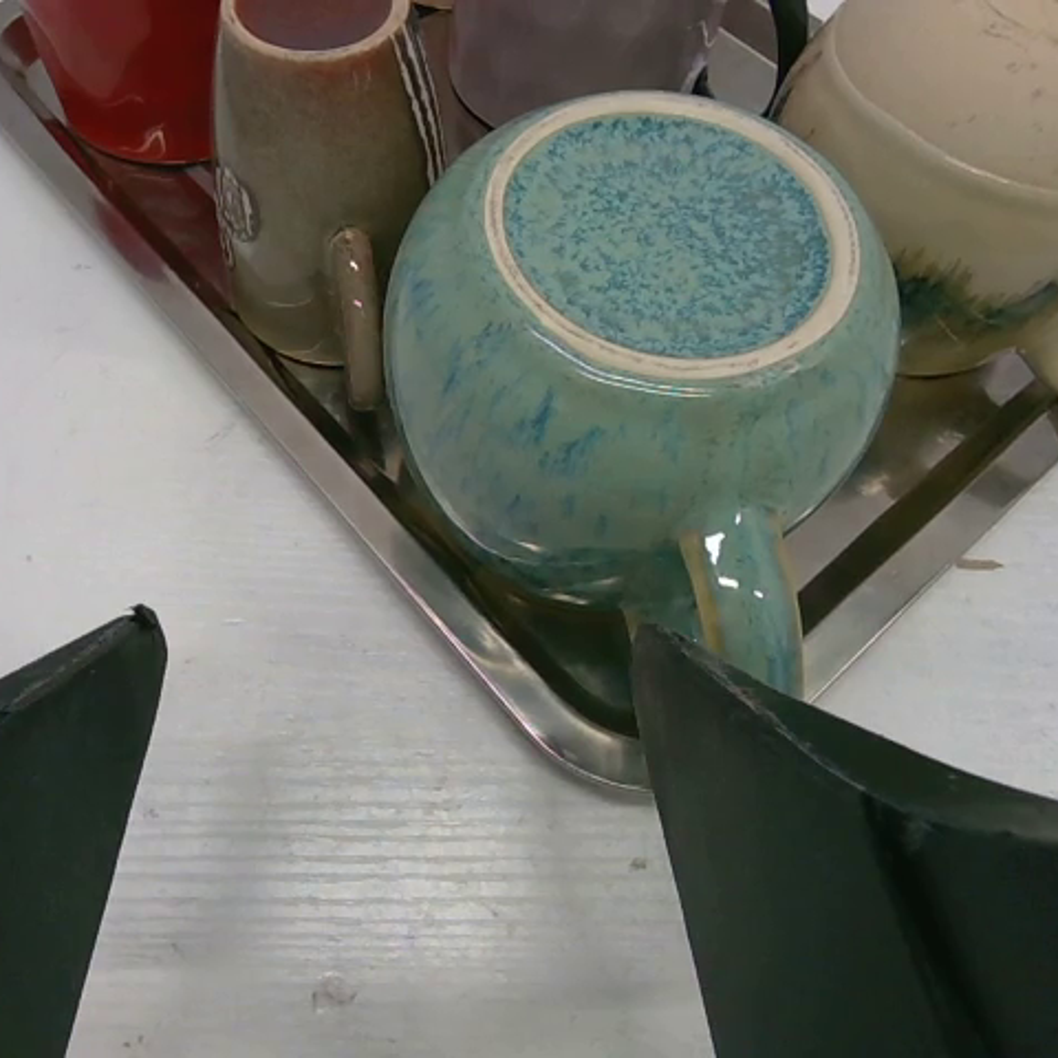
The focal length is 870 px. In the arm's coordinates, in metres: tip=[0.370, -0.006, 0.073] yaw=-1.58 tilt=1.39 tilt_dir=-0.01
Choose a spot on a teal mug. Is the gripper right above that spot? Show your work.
Teal mug: at (642, 318)
Where the gripper would land: (393, 736)
Offset right in the image ~ 0.043 m
Offset up in the image ~ 0.052 m
Image right, in the arm's axes = (cos(yaw), sin(yaw)) = (cos(-1.58), sin(-1.58)) = (-0.009, -1.000)
Image up, in the arm's axes = (-sin(yaw), cos(yaw)) = (1.000, -0.009)
Move = offset right * image right + offset up * image up = 0.043 * (-0.009, -1.000) + 0.052 * (1.000, -0.009) = (0.052, -0.043) m
Goal = tip + move = (0.370, -0.006) + (0.052, -0.043) = (0.422, -0.049) m
Length of the move = sqrt(0.052**2 + (-0.043)**2) = 0.067 m
Lined up (within 0.02 m)? 0.067 >= 0.02, so no
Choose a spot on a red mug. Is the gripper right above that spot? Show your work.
Red mug: at (128, 65)
Where the gripper would land: (393, 736)
Offset right in the image ~ -0.087 m
Offset up in the image ~ 0.193 m
Image right, in the arm's axes = (cos(yaw), sin(yaw)) = (cos(-1.58), sin(-1.58)) = (-0.009, -1.000)
Image up, in the arm's axes = (-sin(yaw), cos(yaw)) = (1.000, -0.009)
Move = offset right * image right + offset up * image up = -0.087 * (-0.009, -1.000) + 0.193 * (1.000, -0.009) = (0.194, 0.085) m
Goal = tip + move = (0.370, -0.006) + (0.194, 0.085) = (0.564, 0.079) m
Length of the move = sqrt(0.194**2 + 0.085**2) = 0.212 m
Lined up (within 0.02 m)? 0.212 >= 0.02, so no
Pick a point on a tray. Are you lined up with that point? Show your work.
Tray: at (962, 446)
Where the gripper would land: (393, 736)
Offset right in the image ~ 0.156 m
Offset up in the image ~ 0.084 m
Image right, in the arm's axes = (cos(yaw), sin(yaw)) = (cos(-1.58), sin(-1.58)) = (-0.009, -1.000)
Image up, in the arm's axes = (-sin(yaw), cos(yaw)) = (1.000, -0.009)
Move = offset right * image right + offset up * image up = 0.156 * (-0.009, -1.000) + 0.084 * (1.000, -0.009) = (0.083, -0.157) m
Goal = tip + move = (0.370, -0.006) + (0.083, -0.157) = (0.453, -0.163) m
Length of the move = sqrt(0.083**2 + (-0.157)**2) = 0.178 m
Lined up (within 0.02 m)? 0.178 >= 0.02, so no
